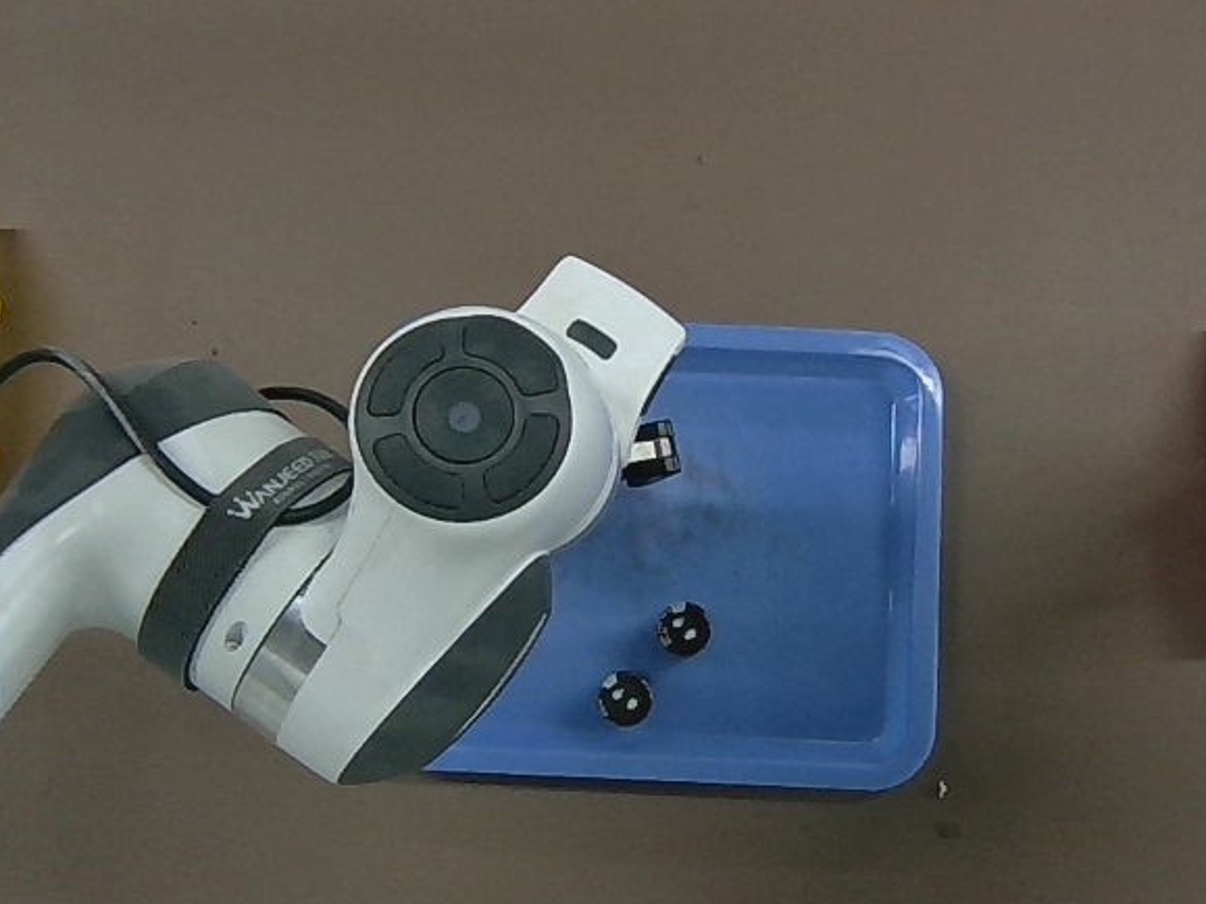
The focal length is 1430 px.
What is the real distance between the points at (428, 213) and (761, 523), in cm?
28.0
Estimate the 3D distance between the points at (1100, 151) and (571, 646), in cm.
44.4
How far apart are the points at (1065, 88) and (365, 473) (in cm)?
60.1
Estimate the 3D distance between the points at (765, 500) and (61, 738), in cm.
43.8
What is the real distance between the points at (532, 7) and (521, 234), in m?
0.144
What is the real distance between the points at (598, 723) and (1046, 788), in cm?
26.7
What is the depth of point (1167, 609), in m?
0.844
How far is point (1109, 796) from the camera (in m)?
0.837
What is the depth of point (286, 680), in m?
0.478
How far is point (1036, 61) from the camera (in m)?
0.886
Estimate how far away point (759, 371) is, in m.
0.852
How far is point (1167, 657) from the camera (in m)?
0.844
